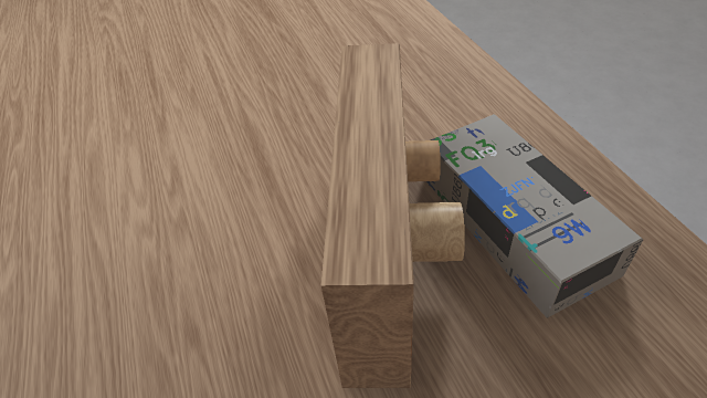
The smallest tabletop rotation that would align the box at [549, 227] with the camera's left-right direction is 63 degrees.
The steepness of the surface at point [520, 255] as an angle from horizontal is 90 degrees.
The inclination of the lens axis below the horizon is 47 degrees.
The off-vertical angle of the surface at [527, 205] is 90 degrees.
